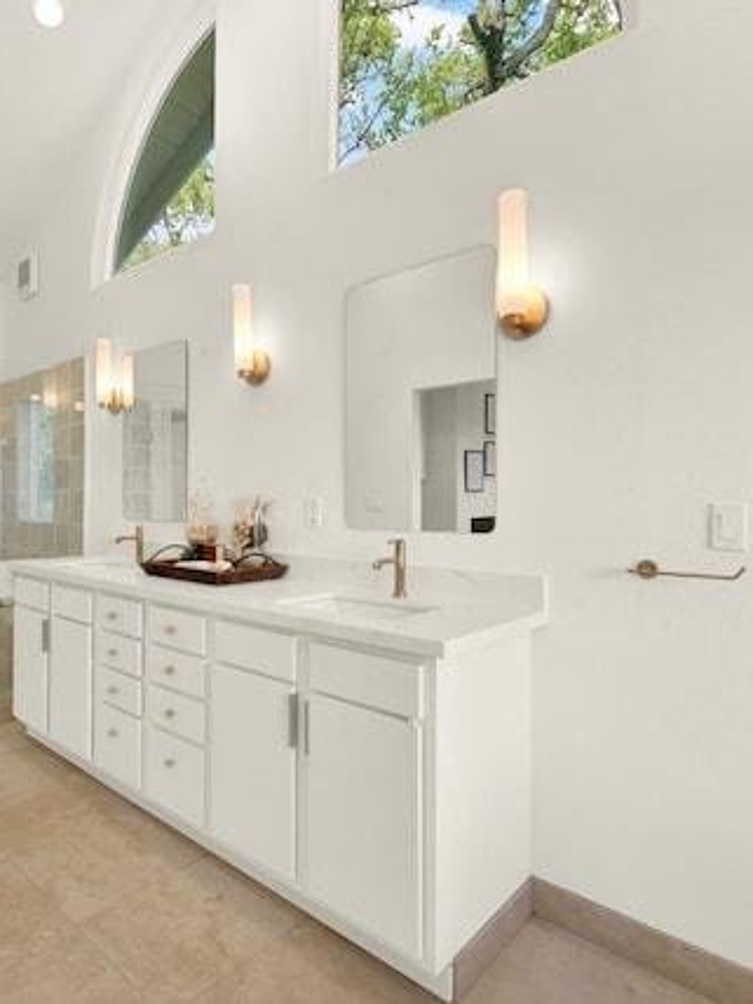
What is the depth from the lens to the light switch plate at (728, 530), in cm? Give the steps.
Edges: (728, 502), (728, 552)
True span across the line of sight ~ 12.1 cm
Apparent span = 552 - 502 = 50 px
Focal length ~ 630 px
Depth = focal length * true span / apparent span = 630 * 12.1 / 50 = 152.5 cm
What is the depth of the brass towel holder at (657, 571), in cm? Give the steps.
Edges: (627, 569), (745, 572)
True span across the line of sight ~ 30.3 cm
Apparent span = sqrt((745 - 627)**2 + (572 - 569)**2) = 118 px
Depth = focal length * true span / apparent span = 630 * 30.3 / 118 = 161.8 cm
